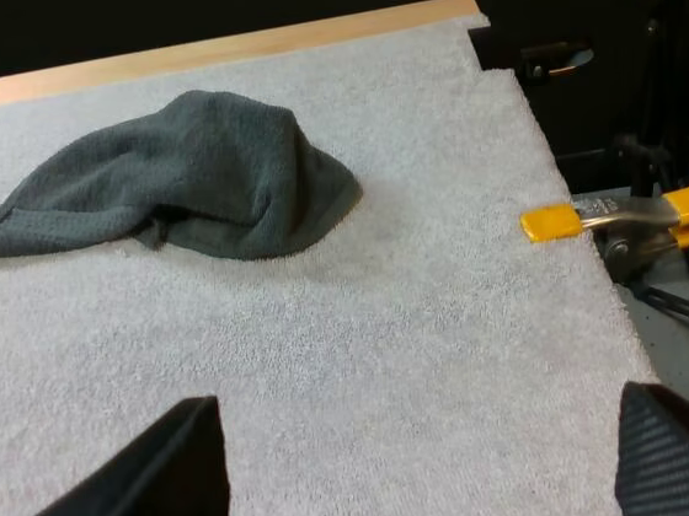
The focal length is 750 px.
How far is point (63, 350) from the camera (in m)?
0.423
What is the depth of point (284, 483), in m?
0.351
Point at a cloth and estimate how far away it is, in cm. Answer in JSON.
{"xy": [417, 376], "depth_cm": 38.8}
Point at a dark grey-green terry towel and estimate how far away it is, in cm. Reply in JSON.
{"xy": [218, 176], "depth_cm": 46.1}
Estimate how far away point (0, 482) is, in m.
0.363
